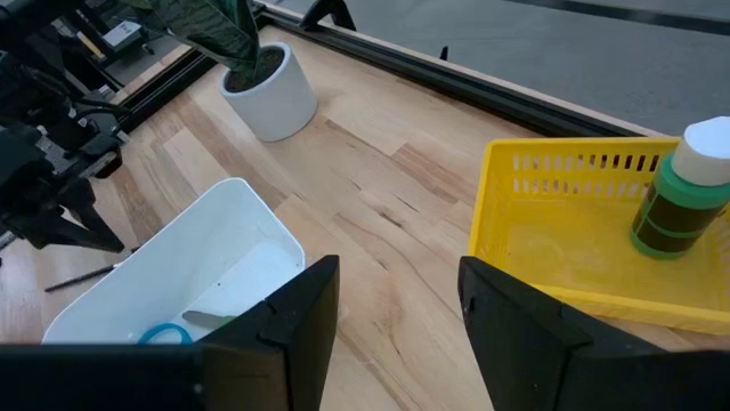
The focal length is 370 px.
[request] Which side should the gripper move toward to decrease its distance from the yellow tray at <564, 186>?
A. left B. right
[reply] B
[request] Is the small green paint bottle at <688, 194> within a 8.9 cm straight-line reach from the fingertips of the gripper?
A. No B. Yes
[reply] A
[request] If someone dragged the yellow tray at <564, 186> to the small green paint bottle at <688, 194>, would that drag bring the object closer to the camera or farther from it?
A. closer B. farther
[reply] A
